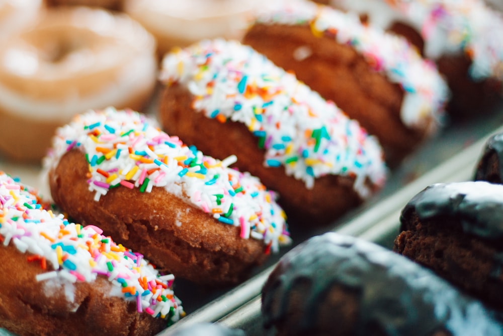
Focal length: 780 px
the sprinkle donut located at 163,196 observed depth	26.1 cm
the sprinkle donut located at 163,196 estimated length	8.5 cm
